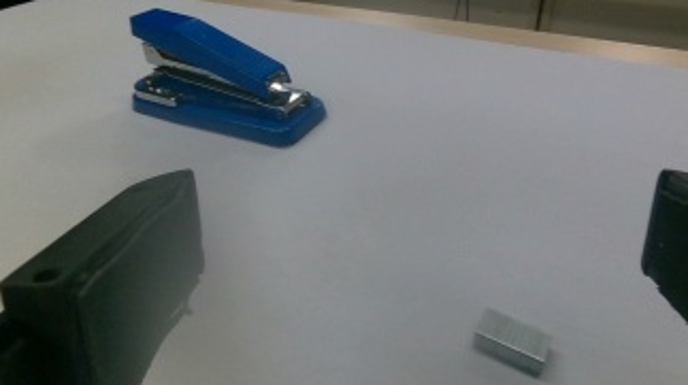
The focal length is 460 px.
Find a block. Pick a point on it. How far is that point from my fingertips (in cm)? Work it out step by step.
Where the fingertips would meet: at (415, 181), depth ≈ 11.2 cm
Block: at (512, 339), depth ≈ 16.0 cm
Forward = object depth − fingertip depth = 16.0 − 11.2 = 4.8 cm
Right of the fingertips ≈ 3.8 cm
Down from the fingertips ≈ 5.8 cm
Total distance = √(forward² + right² + down²) = √(4.8² + 3.8² + 5.8²) = 8.4 cm
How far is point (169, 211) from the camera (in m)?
0.08
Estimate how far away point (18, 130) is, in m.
0.30
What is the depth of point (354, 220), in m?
0.22
